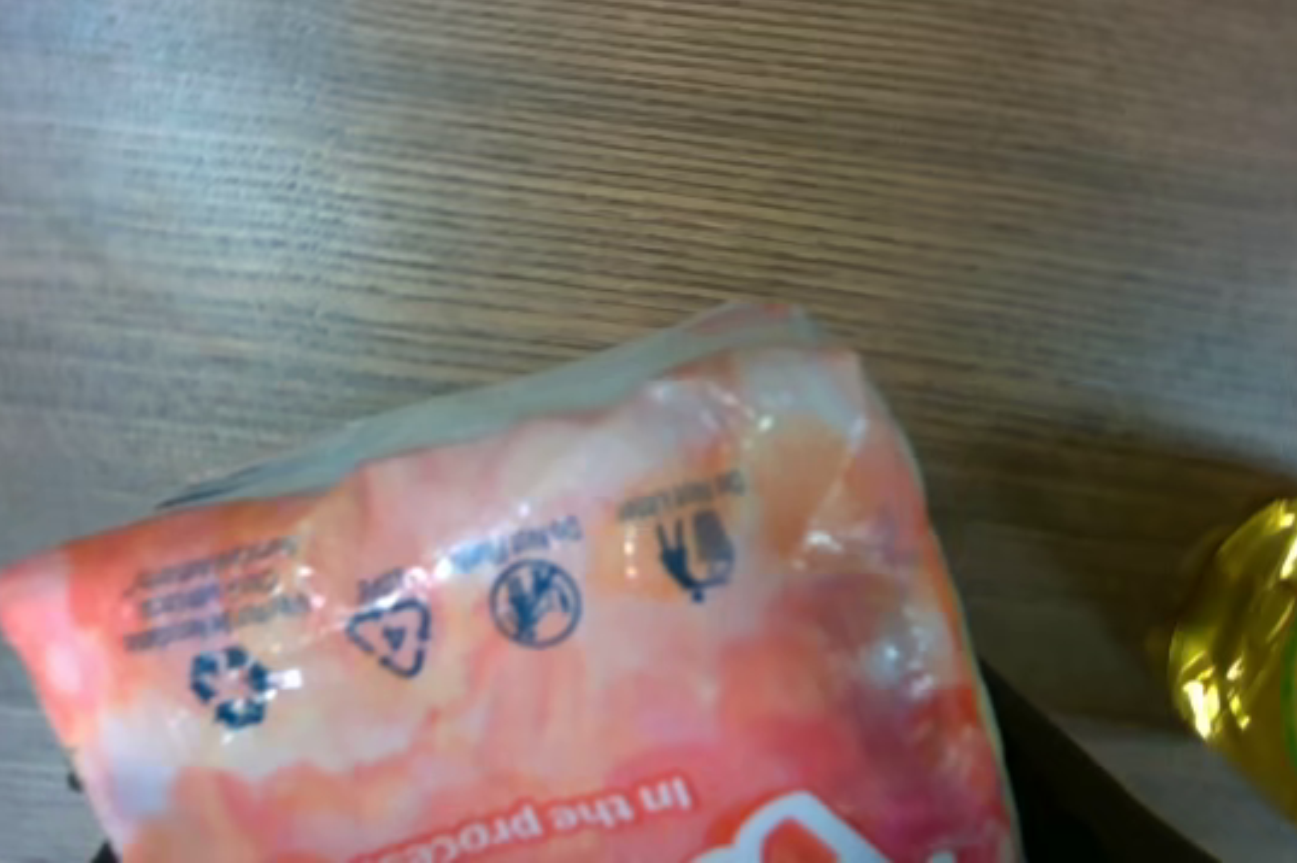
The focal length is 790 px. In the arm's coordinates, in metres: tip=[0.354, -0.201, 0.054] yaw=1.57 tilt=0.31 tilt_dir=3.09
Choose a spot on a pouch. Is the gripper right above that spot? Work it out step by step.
Pouch: pixel (543, 625)
Going straight down, the gripper lands at: (655, 551)
Gap right in the picture ~ -0.009 m
Gap up in the picture ~ 0.025 m (measured parallel to the ground, though from here the point appears below the landing spot)
Picture right, in the arm's axes = (cos(yaw), sin(yaw)) = (cos(1.57), sin(1.57)) = (0.001, 1.000)
Picture up, in the arm's axes = (-sin(yaw), cos(yaw)) = (-1.000, 0.001)
Move = gap right * picture right + gap up * picture up = -0.009 * (0.001, 1.000) + 0.025 * (-1.000, 0.001) = (-0.025, -0.009) m
New position = tip + move = (0.354, -0.201) + (-0.025, -0.009) = (0.329, -0.210) m
Distance to move = sqrt((-0.025)**2 + (-0.009)**2) = 0.027 m
Lined up (within 0.02 m)? 0.027 >= 0.02, so no
